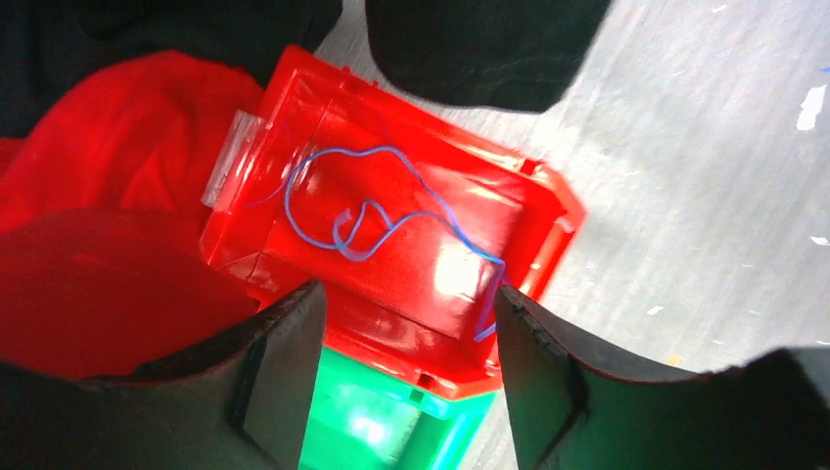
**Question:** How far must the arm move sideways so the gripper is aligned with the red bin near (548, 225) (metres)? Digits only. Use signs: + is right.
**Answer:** 0.078

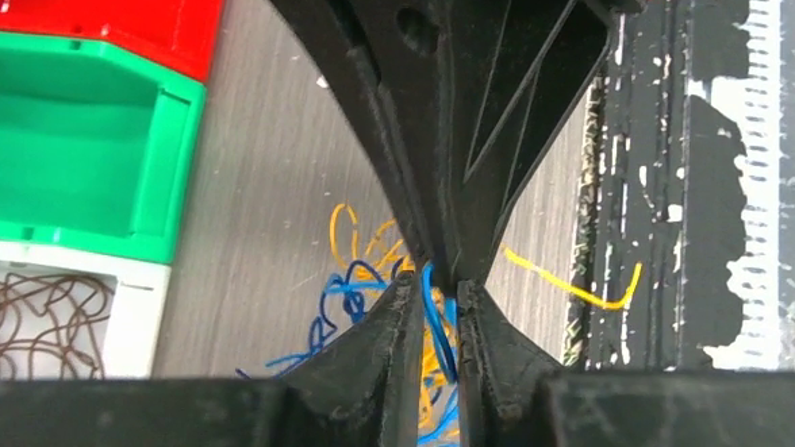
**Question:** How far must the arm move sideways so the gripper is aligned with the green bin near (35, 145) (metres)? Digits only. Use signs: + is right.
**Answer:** -0.282

